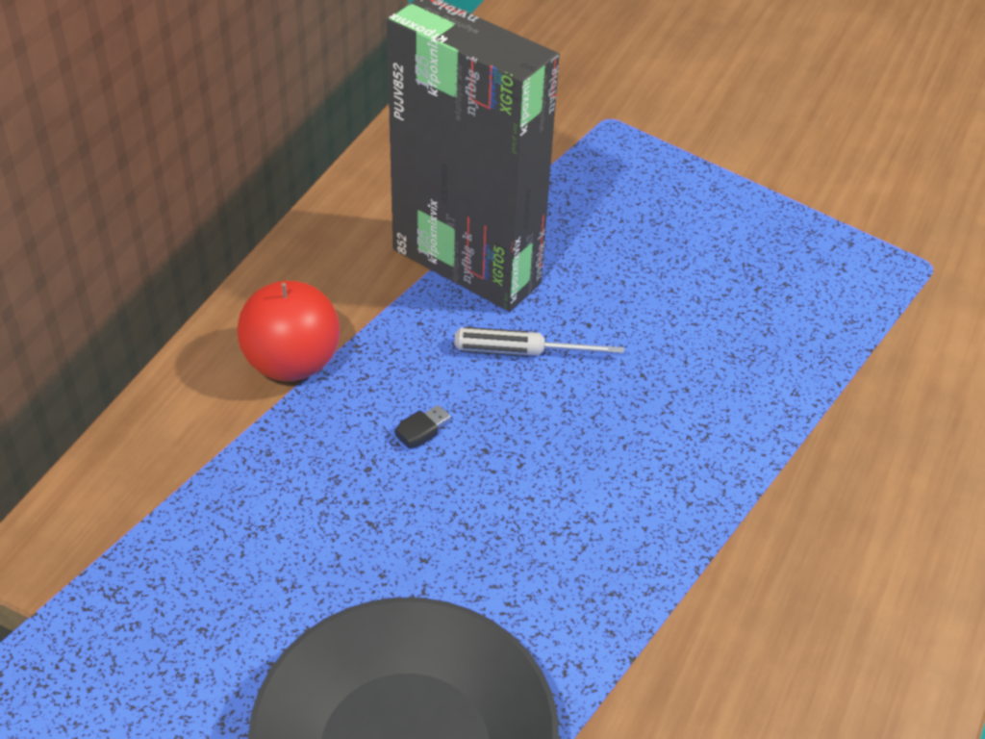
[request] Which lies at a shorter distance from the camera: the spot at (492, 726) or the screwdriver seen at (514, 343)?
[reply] spot at (492, 726)
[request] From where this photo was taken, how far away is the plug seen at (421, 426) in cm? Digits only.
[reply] 81.3
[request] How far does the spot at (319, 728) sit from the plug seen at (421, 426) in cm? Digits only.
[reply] 19.7
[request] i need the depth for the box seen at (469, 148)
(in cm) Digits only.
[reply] 82.3
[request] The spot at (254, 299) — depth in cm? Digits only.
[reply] 82.1
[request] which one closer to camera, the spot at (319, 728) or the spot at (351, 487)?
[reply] spot at (319, 728)
